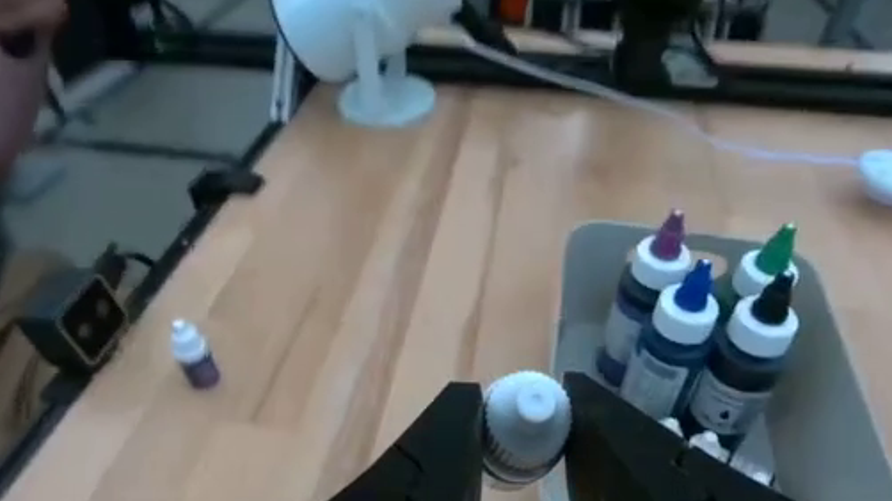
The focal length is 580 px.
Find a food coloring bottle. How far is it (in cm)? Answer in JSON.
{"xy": [525, 423], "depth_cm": 8.8}
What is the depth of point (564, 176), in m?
0.52
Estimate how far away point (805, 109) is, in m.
0.61
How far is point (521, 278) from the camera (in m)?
0.42
